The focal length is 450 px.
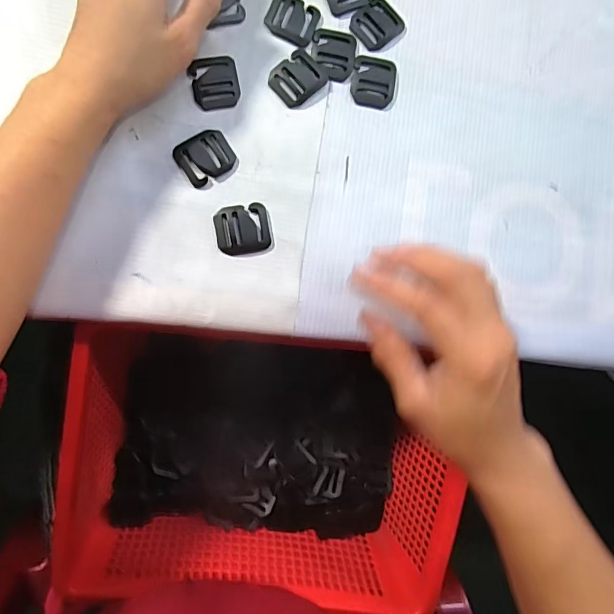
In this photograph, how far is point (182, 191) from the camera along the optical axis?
0.278 metres

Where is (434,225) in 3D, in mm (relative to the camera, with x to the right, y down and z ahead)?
(87, -57, 319)

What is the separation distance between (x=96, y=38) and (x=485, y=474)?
0.320 m

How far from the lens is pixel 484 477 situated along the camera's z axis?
27.2 cm

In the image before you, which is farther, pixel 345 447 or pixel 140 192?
pixel 345 447

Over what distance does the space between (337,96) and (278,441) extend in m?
0.291

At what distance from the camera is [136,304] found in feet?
0.894

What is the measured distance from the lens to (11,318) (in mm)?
229

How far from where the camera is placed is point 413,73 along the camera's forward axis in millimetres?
317

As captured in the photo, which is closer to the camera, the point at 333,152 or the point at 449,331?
the point at 449,331

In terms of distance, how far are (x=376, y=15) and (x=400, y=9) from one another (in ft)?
0.066

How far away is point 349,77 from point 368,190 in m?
0.080

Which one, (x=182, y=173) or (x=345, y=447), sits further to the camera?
(x=345, y=447)

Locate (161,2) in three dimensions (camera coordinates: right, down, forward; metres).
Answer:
(-0.081, -0.170, 0.229)

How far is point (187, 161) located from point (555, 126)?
0.878 ft

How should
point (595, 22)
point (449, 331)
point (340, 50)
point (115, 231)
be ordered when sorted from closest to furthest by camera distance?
point (449, 331) < point (115, 231) < point (340, 50) < point (595, 22)

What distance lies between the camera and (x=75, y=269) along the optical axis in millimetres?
265

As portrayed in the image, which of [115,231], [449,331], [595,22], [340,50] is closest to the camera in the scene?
[449,331]

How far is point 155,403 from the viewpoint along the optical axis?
1.326ft

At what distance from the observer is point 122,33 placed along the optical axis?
22.2cm

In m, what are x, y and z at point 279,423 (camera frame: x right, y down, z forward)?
(-0.027, 0.103, 0.419)

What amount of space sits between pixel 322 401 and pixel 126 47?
328mm

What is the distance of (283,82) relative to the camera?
0.958ft
